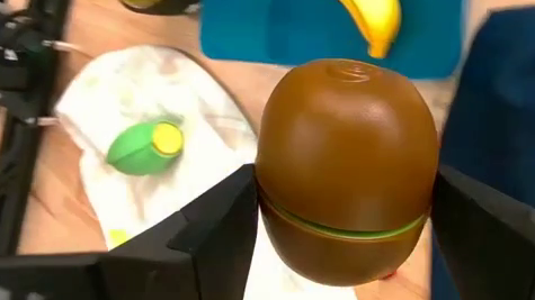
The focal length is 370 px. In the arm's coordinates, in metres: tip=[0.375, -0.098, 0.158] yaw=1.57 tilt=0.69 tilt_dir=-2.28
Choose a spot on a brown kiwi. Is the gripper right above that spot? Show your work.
Brown kiwi: pixel (347, 184)
Going straight down, the gripper lands at: (349, 179)
Offset right in the picture: about 0.011 m
Offset up in the picture: about 0.001 m
Picture right, in the arm's axes = (cos(yaw), sin(yaw)) = (cos(1.57), sin(1.57)) = (0.001, 1.000)
Picture up, in the arm's axes = (-sin(yaw), cos(yaw)) = (-1.000, 0.001)
Move = offset right * picture right + offset up * picture up = 0.011 * (0.001, 1.000) + 0.001 * (-1.000, 0.001) = (-0.001, 0.011) m
Target = tip + move = (0.375, -0.098) + (-0.001, 0.011) = (0.374, -0.087) m
Length of the move = sqrt((-0.001)^2 + 0.011^2) = 0.011 m
Lined up (within 0.02 m)? 0.011 < 0.02, so yes
